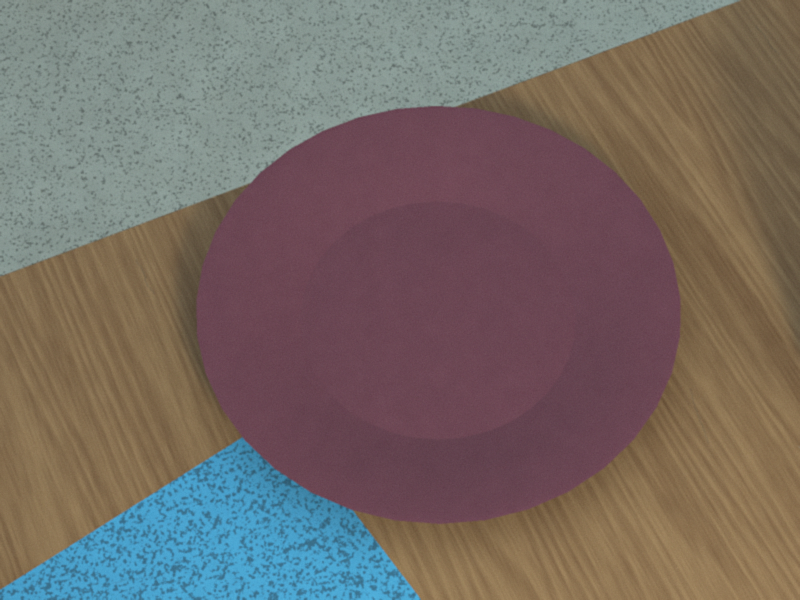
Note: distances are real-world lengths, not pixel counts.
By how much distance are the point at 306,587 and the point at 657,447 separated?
0.197 m

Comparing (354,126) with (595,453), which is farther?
(354,126)

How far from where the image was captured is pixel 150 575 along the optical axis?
0.882m

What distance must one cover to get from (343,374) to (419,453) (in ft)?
0.207

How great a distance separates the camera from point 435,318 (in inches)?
37.47

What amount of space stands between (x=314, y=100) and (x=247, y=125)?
0.091 metres

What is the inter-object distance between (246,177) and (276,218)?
3.905 feet

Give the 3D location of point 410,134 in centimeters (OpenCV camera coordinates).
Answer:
(0.6, -9.4, 100.0)

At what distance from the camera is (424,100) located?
87.03 inches

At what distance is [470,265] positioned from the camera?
96.9cm

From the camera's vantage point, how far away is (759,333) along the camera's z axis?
949 mm

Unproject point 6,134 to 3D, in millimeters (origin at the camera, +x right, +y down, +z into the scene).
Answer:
(-492, -207, 2193)

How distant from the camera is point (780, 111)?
3.362 ft

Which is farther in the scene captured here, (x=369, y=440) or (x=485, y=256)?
(x=485, y=256)

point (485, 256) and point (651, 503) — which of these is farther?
point (485, 256)

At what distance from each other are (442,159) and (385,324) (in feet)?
0.357

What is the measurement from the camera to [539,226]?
97.9 centimetres

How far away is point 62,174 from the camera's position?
7.087 ft

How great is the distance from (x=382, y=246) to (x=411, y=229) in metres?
0.020

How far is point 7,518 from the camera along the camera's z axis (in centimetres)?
89.9

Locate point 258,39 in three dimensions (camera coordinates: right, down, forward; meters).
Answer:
(-0.183, -0.336, 2.265)
